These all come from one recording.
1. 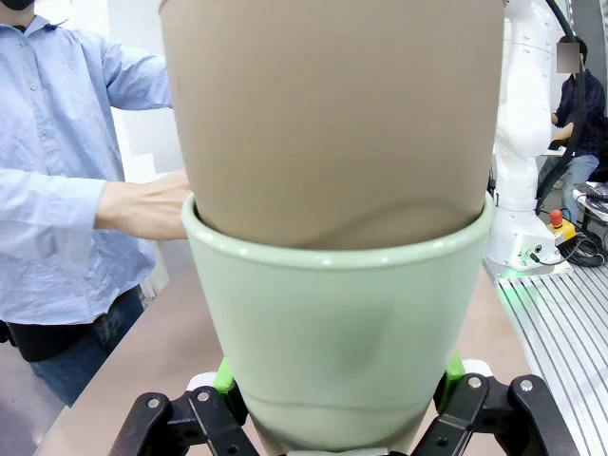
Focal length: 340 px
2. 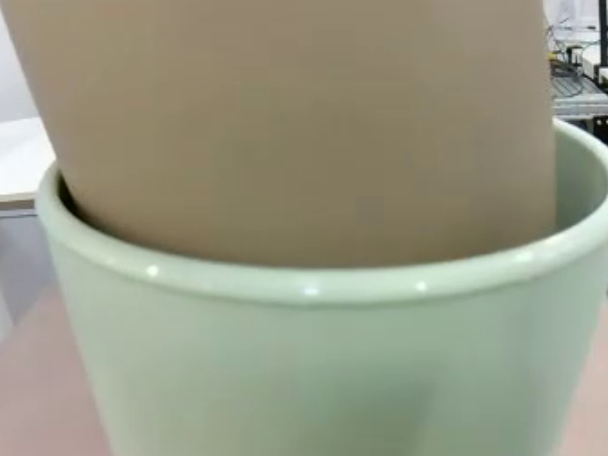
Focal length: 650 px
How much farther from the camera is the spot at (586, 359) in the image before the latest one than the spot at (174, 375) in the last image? 39.2cm
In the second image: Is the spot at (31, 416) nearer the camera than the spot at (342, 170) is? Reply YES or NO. NO
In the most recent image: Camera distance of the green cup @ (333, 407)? 6.5cm
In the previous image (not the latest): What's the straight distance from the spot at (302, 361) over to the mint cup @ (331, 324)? 1.3cm
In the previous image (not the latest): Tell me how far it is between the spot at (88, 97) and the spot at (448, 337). 67.1cm
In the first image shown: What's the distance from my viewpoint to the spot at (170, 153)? 214.7cm
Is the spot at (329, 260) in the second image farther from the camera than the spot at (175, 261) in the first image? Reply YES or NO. NO
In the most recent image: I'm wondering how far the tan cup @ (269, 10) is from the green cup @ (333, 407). 3.9cm
